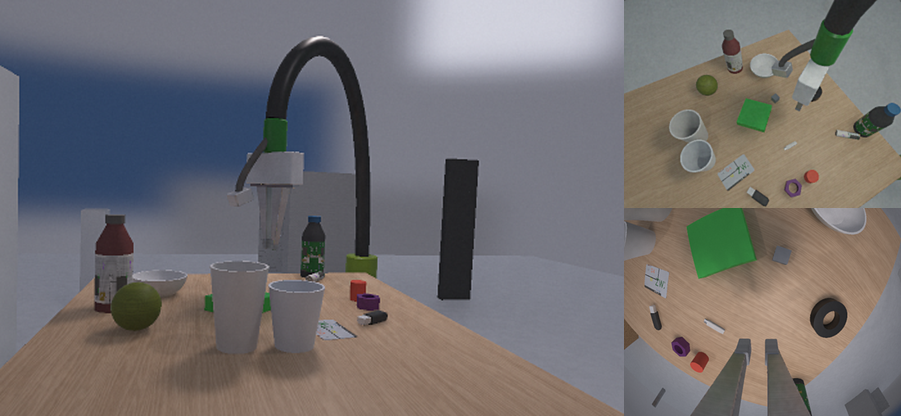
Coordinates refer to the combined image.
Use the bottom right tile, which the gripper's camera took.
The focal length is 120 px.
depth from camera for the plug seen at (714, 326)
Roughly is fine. 19cm
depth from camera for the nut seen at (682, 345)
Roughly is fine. 20cm
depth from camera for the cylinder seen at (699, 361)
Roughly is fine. 20cm
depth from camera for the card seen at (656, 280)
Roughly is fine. 17cm
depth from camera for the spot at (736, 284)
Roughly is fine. 17cm
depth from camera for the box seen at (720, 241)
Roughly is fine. 13cm
